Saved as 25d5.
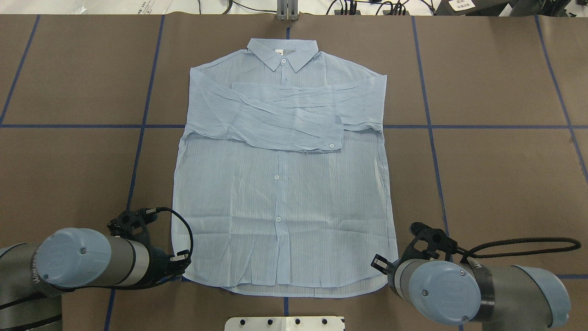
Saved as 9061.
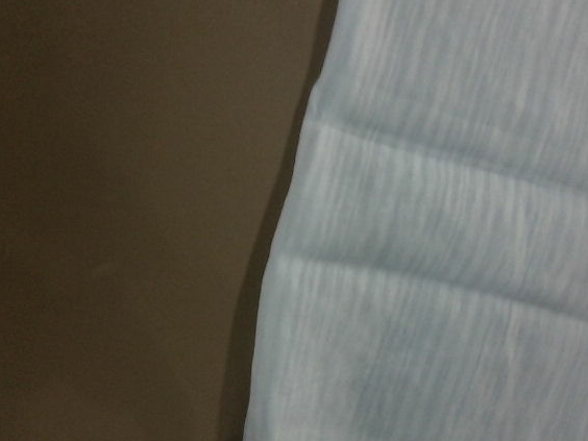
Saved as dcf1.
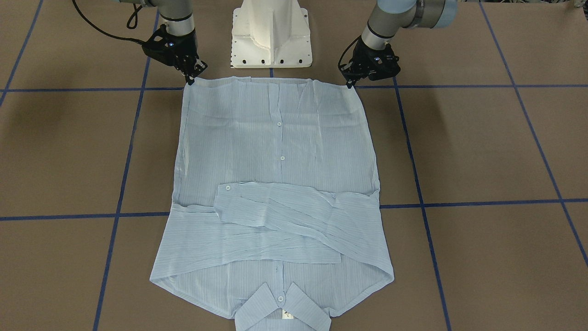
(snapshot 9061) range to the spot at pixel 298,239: 17.3 cm
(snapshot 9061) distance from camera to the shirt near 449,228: 17.8 cm
